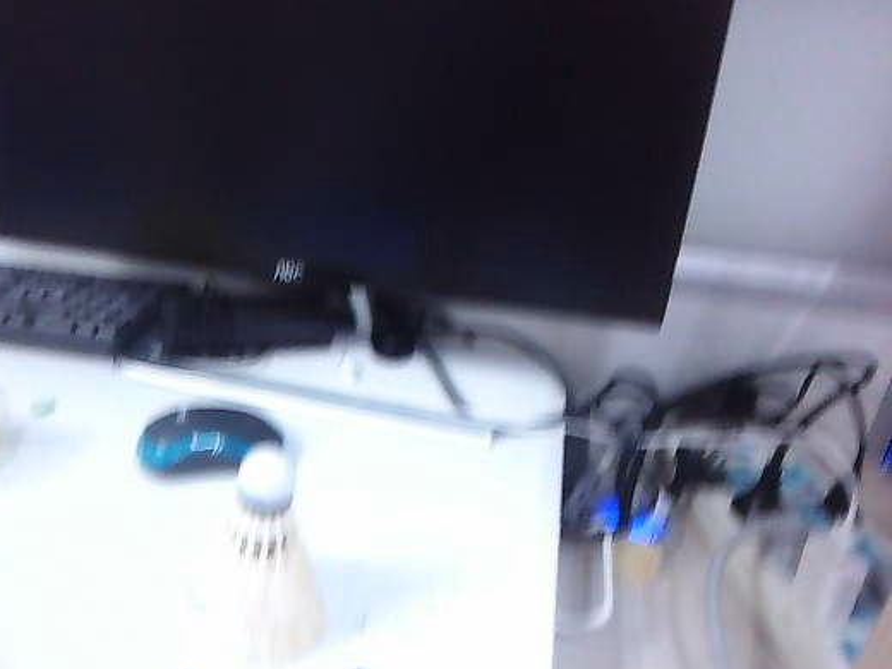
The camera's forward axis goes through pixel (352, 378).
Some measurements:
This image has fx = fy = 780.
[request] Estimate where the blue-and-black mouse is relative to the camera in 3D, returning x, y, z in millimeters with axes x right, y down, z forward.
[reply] (-108, 41, 500)
